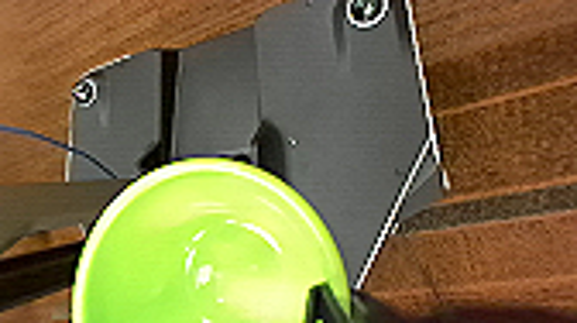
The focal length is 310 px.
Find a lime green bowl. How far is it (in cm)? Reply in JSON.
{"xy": [211, 249], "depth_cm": 15.7}
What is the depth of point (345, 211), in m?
0.40
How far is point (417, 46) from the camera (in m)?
0.41
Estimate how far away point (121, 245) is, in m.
0.14
